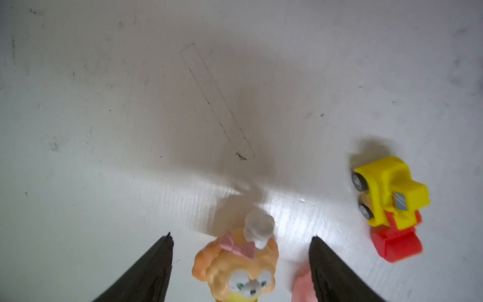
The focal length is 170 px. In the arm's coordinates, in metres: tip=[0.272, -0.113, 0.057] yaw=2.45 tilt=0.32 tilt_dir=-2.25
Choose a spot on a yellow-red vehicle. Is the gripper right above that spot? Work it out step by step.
Yellow-red vehicle: at (387, 198)
Going straight down, the gripper lands at: (241, 207)
Offset right in the picture ≈ 0.095 m
Offset up in the picture ≈ 0.018 m
Picture right, in the arm's axes = (cos(yaw), sin(yaw)) = (cos(2.45), sin(2.45)) = (-0.770, 0.638)
Picture up, in the arm's axes = (-sin(yaw), cos(yaw)) = (-0.638, -0.770)
Move = offset right · picture right + offset up · picture up = 0.095 · (-0.770, 0.638) + 0.018 · (-0.638, -0.770) = (-0.085, 0.047) m
Target = tip + move = (0.272, -0.113) + (-0.085, 0.047) = (0.187, -0.066) m
Distance to move = √((-0.085)² + 0.047²) = 0.097 m
Lined up (within 0.02 m)? 0.097 ≥ 0.02, so no
